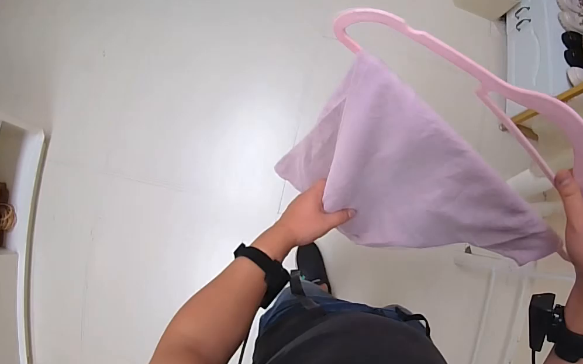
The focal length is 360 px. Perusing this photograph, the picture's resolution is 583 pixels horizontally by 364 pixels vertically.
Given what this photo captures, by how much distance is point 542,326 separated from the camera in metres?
0.303

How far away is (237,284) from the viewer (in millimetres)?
431

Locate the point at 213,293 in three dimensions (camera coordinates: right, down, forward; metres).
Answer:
(-0.097, 0.132, 0.413)

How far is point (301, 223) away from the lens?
51.4 centimetres

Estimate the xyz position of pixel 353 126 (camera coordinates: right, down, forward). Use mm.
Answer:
(66, -61, 383)

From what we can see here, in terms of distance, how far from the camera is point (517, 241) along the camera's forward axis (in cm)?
37.2

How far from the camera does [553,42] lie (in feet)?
3.490

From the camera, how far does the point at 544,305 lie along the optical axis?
0.305m

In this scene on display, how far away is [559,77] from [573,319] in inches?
45.66

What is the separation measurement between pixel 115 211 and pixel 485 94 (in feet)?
4.883

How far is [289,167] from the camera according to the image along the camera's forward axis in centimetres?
71.6

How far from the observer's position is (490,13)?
142.9 centimetres

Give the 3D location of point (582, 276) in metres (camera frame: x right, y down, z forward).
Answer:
(0.276, 0.087, 0.252)

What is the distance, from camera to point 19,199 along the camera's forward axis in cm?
135.2
